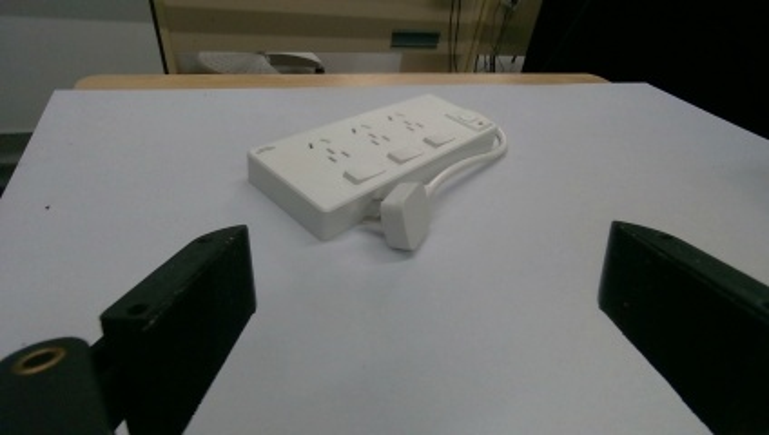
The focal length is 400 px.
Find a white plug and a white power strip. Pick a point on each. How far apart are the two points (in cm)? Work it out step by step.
White plug: pixel (405, 209), depth ≈ 23.9 cm
White power strip: pixel (327, 171), depth ≈ 27.0 cm
Gap across the image ≈ 5.8 cm
Depth gap = 27.0 - 23.9 = 3.1 cm
Total distance = sqrt(gap across the image^2 + depth gap^2) = sqrt(5.8^2 + 3.1^2) = 6.6 cm
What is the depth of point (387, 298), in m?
0.224
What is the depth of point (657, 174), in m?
0.394
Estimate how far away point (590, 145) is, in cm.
42.5
